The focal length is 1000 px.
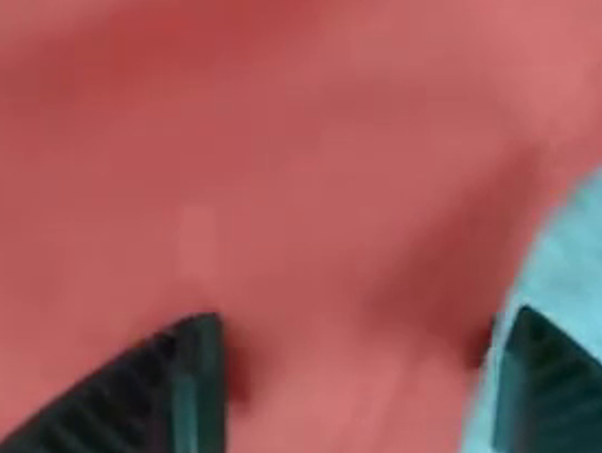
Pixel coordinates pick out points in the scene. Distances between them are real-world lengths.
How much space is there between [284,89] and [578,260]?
0.043 m

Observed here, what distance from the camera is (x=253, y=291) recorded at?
134 mm

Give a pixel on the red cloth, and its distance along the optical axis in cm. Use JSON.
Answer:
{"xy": [130, 38], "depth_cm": 11.6}

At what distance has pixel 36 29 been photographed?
11.4cm

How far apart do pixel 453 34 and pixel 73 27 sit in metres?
0.044

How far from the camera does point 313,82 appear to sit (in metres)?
0.119

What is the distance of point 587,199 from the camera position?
0.402ft

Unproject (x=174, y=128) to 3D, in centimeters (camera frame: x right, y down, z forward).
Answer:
(-1.6, -1.2, 12.2)

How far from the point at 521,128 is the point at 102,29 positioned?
0.051 m

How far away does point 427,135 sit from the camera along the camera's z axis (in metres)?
0.122

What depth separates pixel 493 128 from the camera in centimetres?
12.1

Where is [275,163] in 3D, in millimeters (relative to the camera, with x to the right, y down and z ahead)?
(-3, -8, 124)

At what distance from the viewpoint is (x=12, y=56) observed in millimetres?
114

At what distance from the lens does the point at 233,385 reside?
0.143 meters

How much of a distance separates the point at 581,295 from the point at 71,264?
6.6 cm
